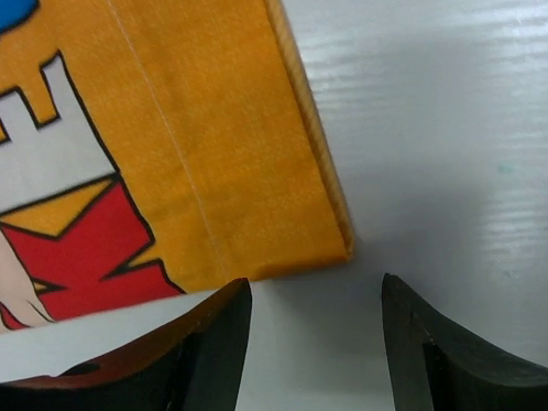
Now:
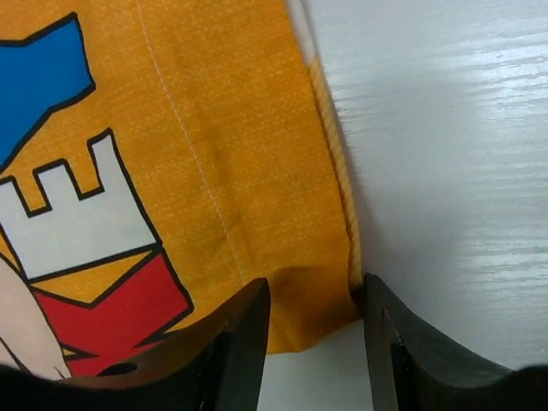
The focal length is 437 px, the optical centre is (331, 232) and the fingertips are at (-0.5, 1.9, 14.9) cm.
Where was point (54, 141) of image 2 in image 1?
[6, 67]
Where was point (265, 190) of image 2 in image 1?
[220, 114]
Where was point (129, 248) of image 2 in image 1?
[89, 178]
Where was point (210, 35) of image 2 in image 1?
out of view
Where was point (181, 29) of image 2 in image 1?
out of view
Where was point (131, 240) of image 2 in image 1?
[90, 170]
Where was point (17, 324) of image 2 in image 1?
out of view
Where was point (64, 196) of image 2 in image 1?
[22, 126]
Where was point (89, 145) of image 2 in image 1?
[41, 70]
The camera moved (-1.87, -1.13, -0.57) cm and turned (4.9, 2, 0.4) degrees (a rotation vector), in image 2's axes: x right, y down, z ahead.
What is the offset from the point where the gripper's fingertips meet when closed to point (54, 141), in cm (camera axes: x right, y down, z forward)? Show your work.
In image 1: (6, 67)
Lens distortion: small
Corrected for the turn = (6, 67) rotated by (-4.9, -2, -0.4) degrees = (-10, 107)
Shift in x = -10 - 54 = -64 px
Pixels from centre = -10 - 331 = -341 px
Depth = (focal length * move right - pixels from centre * move ahead) / shift = (437 * (-1.87) - (-341) * (-0.57)) / (-64) = (-817.19 - 194.37) / (-64) = -1011.56 / (-64) = 15.8 cm
Right of the camera ~ -10.2 cm
Down from the camera ~ -3.3 cm
From the fingertips = (right, down, depth) - fingertips = (-10.2, -3.3, 15.8) - (-0.5, 1.9, 14.9) = (-9.7, -5.2, 0.9) cm
Would closing now pinch that exact spot? no
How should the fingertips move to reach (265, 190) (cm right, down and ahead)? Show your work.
In image 1: (220, 114)
Lens distortion: small
Corrected for the turn = (220, 114) rotated by (-4.9, -2, -0.4) degrees = (205, 153)
Shift in x = 205 - 265 = -60 px
Pixels from centre = 205 - 331 = -126 px
Depth = (focal length * move right - pixels from centre * move ahead) / shift = (437 * (-1.87) - (-126) * (-0.57)) / (-60) = (-817.19 - 71.82) / (-60) = -889.01 / (-60) = 14.8 cm
Right of the camera = (x - centre x) * depth / focal length = (265 - 331) * 14.8 / 437 = -2.2 cm
Down from the camera = (y - centre y) * depth / focal length = (190 - 232) * 14.8 / 437 = -1.4 cm
From the fingertips = (right, down, depth) - fingertips = (-2.2, -1.4, 14.8) - (-0.5, 1.9, 14.9) = (-1.7, -3.3, -0.1) cm
Would closing now pinch that exact spot? no
